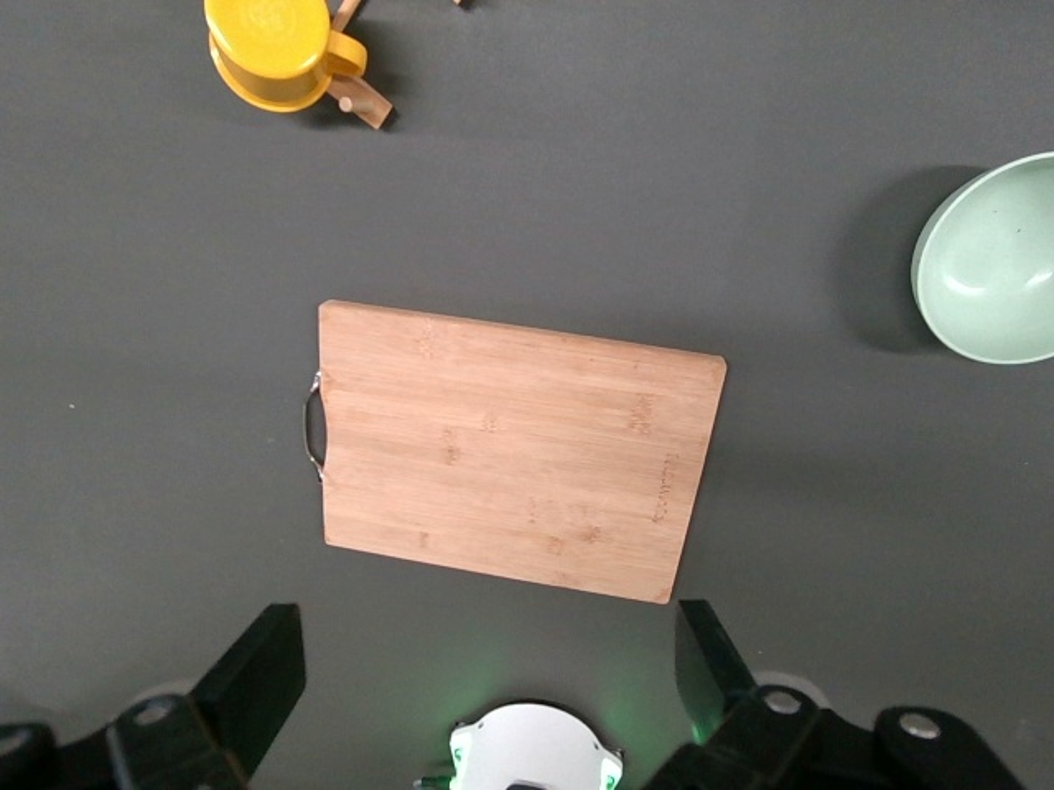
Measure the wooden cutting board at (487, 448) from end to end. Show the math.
Real size: about 32.9 cm
Edges: (324, 424), (699, 481)
Apparent size = sqrt((699 - 324)^2 + (481 - 424)^2) = 379 px
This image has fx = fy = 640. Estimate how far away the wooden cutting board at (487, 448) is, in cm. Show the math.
Depth = focal length * real size / apparent size = 640 * 32.9 / 379 = 55.6 cm
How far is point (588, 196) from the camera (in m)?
0.474
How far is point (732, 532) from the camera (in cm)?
56.3
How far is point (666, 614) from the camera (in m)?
0.605
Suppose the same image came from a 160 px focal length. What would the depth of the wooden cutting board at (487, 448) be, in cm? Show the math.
Depth = focal length * real size / apparent size = 160 * 32.9 / 379 = 13.9 cm
